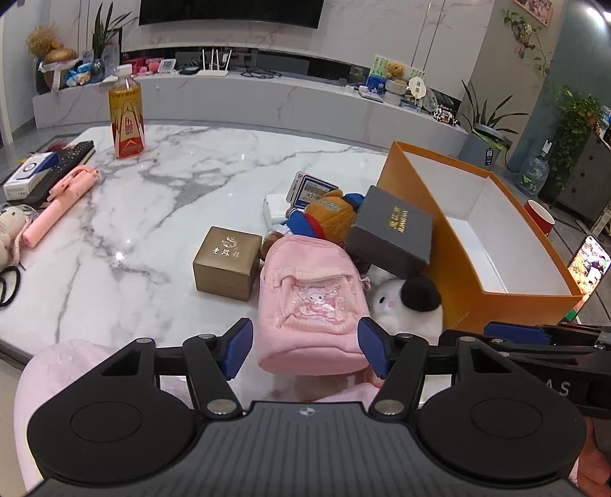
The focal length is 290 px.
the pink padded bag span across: 81 millimeters
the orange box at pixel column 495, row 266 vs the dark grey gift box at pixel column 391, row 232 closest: the dark grey gift box
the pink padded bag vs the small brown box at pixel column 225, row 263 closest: the pink padded bag
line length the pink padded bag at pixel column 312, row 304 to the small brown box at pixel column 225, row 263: 98 millimeters
